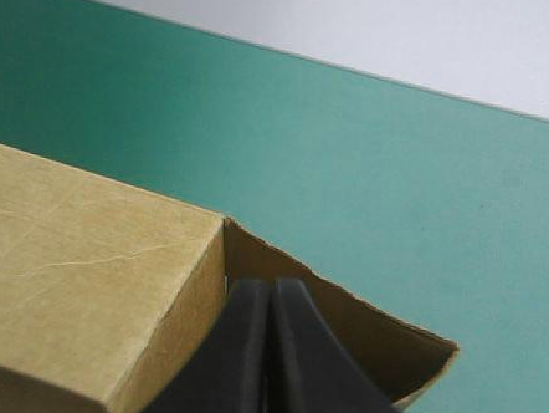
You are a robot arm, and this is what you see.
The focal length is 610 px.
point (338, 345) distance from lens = 0.095 m
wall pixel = (26, 253)
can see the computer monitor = N
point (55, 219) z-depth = 0.228 m
